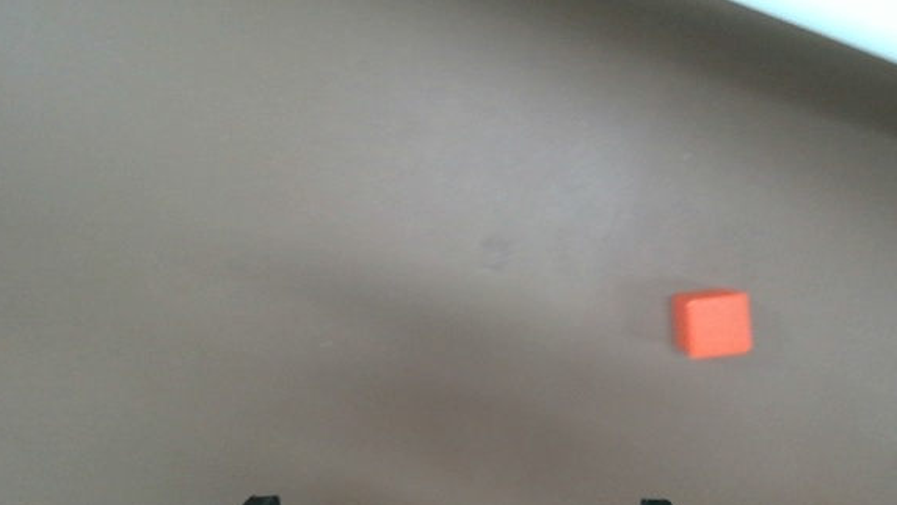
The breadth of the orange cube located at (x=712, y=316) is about 6.3 centimetres.
